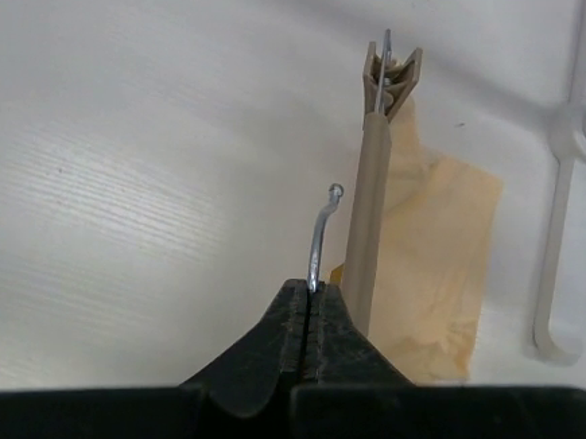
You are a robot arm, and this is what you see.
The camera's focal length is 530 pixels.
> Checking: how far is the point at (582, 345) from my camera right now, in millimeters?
379 mm.
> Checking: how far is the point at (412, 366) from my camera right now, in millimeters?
376 mm.
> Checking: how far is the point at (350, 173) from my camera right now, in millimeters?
387 mm.
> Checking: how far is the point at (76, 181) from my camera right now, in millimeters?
353 mm.
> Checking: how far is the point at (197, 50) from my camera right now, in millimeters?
377 mm.
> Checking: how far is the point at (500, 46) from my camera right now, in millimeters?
422 mm.
